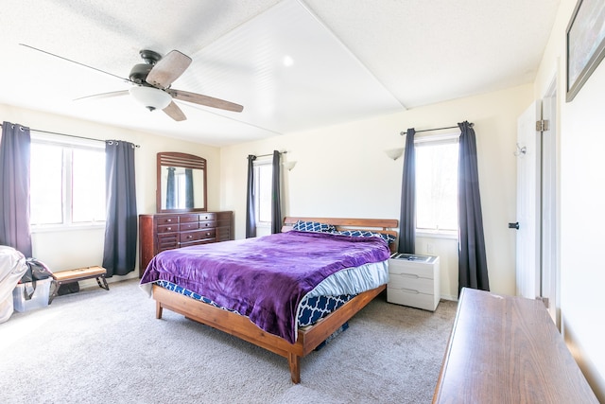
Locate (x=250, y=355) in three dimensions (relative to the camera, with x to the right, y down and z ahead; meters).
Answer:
(-0.44, 1.27, 2.19)

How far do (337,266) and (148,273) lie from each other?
2.03m

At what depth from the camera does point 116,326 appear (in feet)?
8.84

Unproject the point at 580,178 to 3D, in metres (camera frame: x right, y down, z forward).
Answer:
(1.26, -0.11, 1.19)

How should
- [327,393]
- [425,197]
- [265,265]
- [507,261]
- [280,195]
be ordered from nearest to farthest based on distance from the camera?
[327,393] < [265,265] < [507,261] < [425,197] < [280,195]

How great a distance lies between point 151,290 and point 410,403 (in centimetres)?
266

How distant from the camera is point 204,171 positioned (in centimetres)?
566

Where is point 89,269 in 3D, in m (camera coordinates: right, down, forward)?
(-3.13, 0.99, 3.86)

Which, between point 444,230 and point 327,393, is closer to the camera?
point 327,393

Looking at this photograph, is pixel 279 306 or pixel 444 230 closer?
pixel 279 306

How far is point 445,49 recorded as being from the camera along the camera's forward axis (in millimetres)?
2205

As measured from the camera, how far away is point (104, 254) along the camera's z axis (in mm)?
4156

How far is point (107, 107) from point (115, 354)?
297 cm

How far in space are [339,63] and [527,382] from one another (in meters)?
2.45

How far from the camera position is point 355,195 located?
414 cm

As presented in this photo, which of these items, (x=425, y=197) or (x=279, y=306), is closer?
(x=279, y=306)

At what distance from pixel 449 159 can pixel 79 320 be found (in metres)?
4.75

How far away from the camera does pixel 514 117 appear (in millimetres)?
3002

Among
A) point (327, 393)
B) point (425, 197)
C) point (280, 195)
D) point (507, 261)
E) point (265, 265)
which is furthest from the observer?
point (280, 195)

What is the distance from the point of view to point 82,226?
4023 mm

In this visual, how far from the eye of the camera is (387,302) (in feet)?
10.8

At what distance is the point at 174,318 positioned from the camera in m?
2.88

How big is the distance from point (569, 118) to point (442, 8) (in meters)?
1.02
